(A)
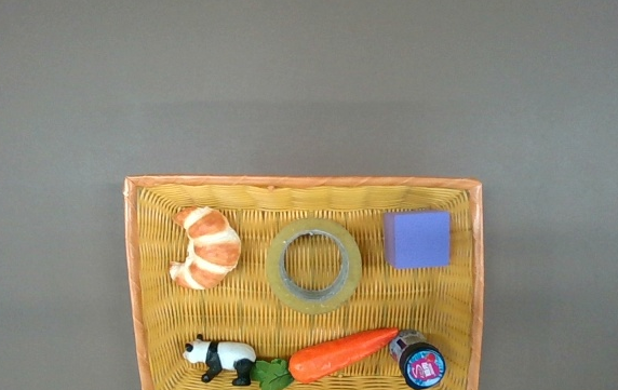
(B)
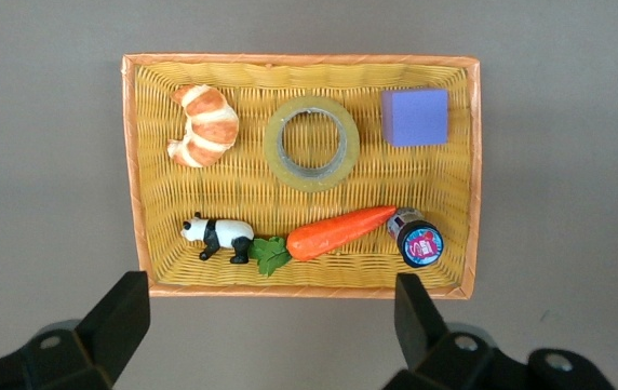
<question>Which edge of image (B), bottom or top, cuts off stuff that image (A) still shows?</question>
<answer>top</answer>
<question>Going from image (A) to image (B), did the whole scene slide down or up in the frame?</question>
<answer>up</answer>
